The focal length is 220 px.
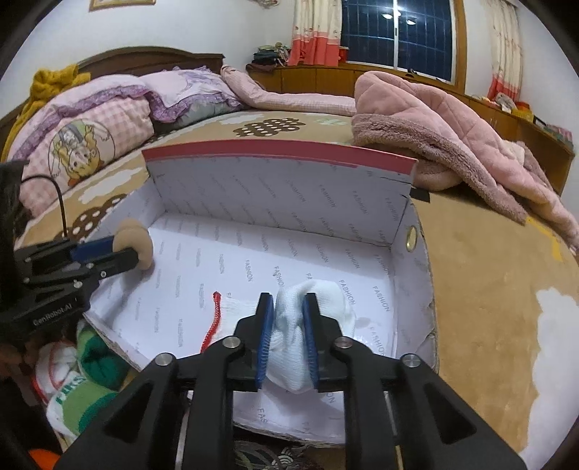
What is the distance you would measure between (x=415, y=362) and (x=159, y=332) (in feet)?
0.530

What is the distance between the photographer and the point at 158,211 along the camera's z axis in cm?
24.8

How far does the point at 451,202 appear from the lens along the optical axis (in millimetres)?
261

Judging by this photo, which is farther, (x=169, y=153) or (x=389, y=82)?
(x=389, y=82)

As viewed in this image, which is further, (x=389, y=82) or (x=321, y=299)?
(x=389, y=82)

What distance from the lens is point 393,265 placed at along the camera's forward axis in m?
0.171

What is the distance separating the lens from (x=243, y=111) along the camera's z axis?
1.006m

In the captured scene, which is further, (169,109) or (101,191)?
(169,109)

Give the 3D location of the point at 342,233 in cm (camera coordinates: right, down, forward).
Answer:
(4.7, -0.9, 19.8)

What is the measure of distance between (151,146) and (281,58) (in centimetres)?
210.8

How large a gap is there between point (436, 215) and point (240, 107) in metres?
1.129

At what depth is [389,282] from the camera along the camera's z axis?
163mm

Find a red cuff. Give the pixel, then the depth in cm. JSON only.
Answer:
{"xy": [211, 328], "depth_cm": 14.0}

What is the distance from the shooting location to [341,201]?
0.574 feet

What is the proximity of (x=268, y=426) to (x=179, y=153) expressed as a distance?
239 millimetres

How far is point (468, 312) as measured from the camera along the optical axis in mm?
132

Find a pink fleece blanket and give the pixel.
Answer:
(452,126)

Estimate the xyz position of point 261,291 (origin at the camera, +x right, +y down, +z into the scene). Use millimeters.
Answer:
(-21, 36, 163)

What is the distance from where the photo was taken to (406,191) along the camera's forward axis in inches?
5.74
